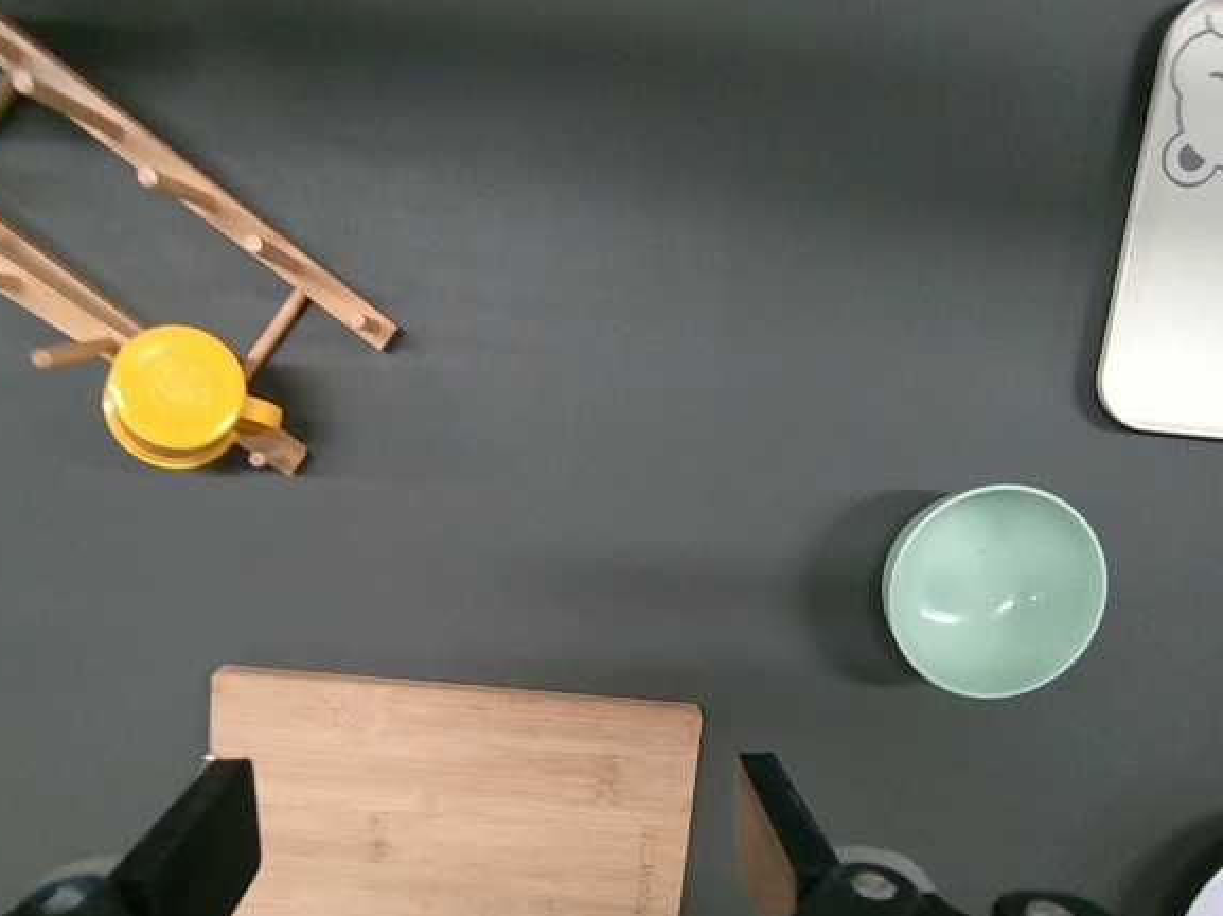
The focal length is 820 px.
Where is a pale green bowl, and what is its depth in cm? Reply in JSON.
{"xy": [995, 575], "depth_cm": 53.8}
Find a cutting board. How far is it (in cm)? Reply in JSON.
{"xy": [471, 840], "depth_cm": 56.3}
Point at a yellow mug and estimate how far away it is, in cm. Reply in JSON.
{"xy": [179, 403], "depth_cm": 43.1}
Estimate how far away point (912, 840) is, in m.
0.578
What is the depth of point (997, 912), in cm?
10.0
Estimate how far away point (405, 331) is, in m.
0.529
